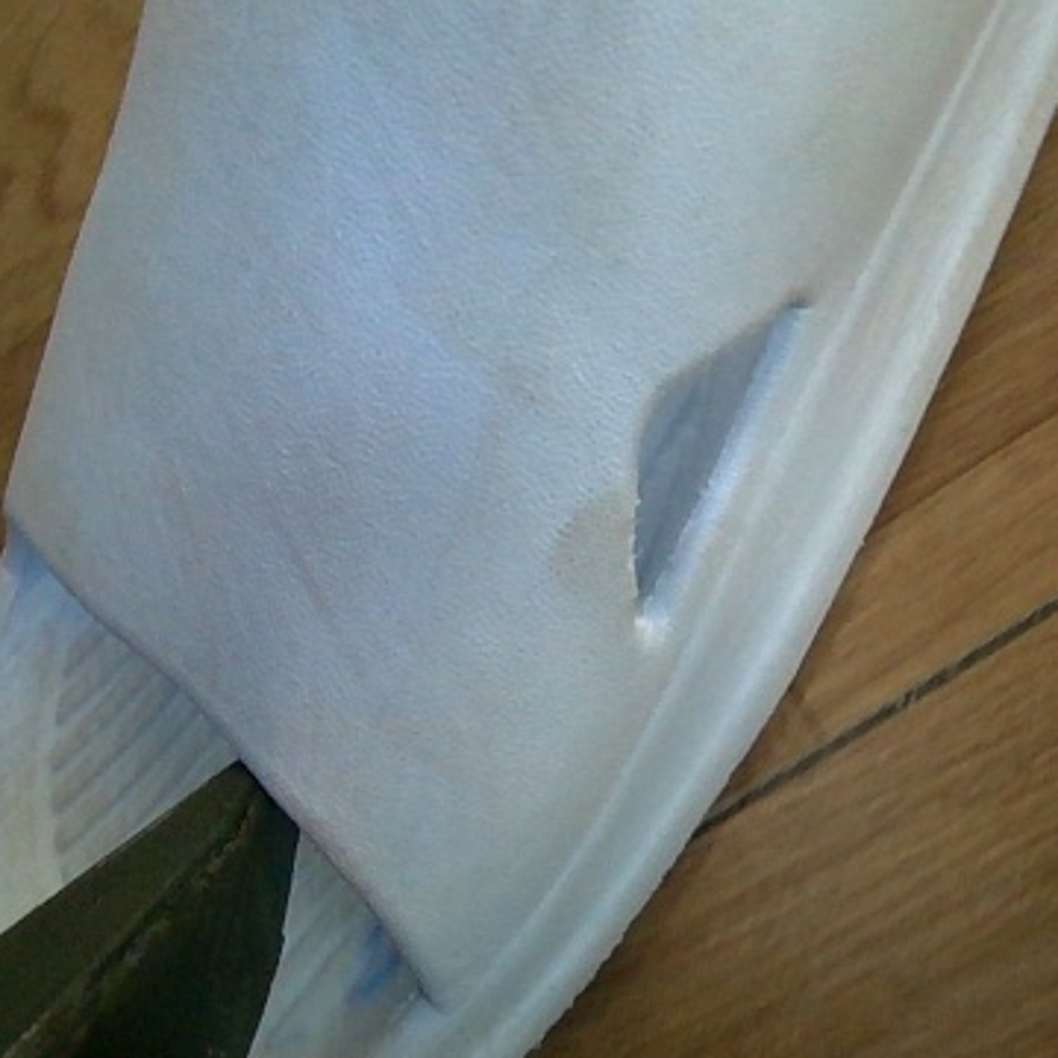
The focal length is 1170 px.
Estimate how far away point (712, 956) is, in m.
0.119
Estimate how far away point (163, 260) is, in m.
0.098
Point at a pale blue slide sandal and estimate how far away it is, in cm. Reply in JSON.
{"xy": [486, 398], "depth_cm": 9.3}
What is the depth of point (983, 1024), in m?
0.109
